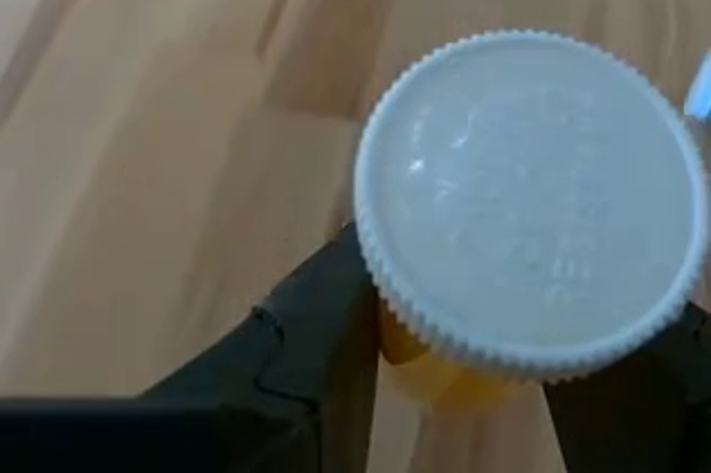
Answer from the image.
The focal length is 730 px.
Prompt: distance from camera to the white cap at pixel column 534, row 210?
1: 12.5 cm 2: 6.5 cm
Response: 2

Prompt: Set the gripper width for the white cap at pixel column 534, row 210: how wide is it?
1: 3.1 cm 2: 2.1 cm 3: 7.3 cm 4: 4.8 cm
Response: 1

